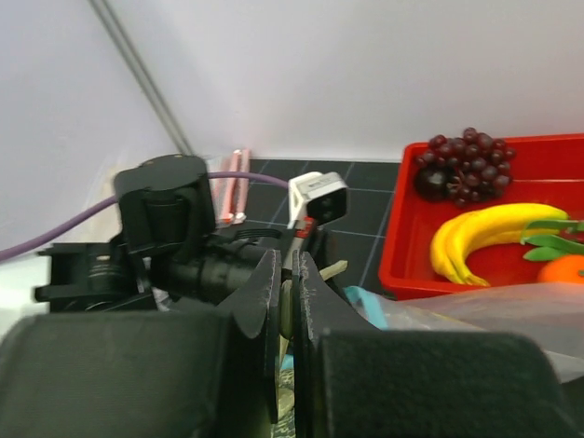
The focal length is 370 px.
real distance pixel (x=36, y=168) to pixel (x=508, y=49) (mm): 821
pixel (x=284, y=98)/pixel (x=508, y=49) farther from lens: pixel (x=284, y=98)
pixel (x=166, y=181) to pixel (x=492, y=174) straight line (mm): 458
pixel (x=156, y=80) → pixel (x=284, y=98) length (mm): 334
pixel (x=156, y=80) observed depth (mm): 855
range delta pixel (x=492, y=174) minus pixel (x=450, y=386) (mm): 486
further back: pixel (x=166, y=181) or pixel (x=36, y=168): pixel (x=36, y=168)
